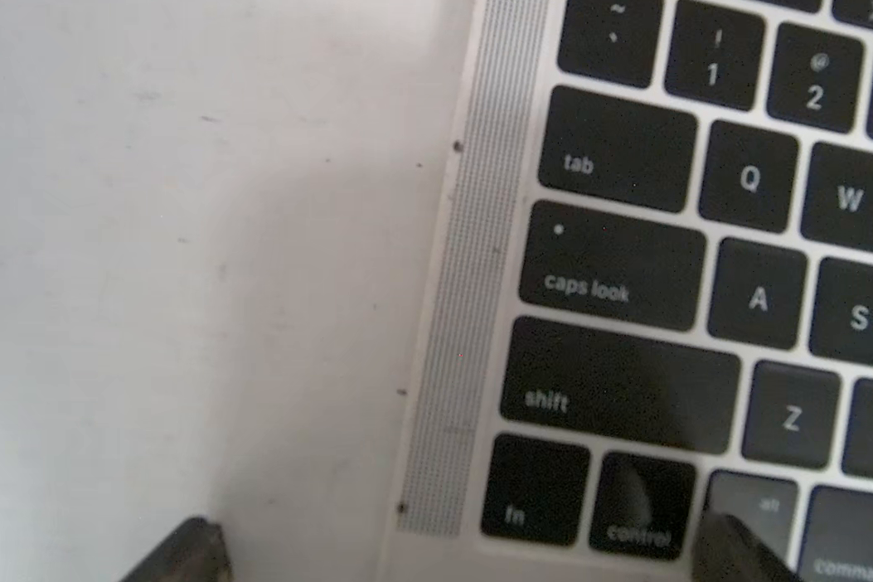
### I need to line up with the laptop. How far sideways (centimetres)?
Right: 6.2 centimeters

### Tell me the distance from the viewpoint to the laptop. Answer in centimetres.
9.0 centimeters

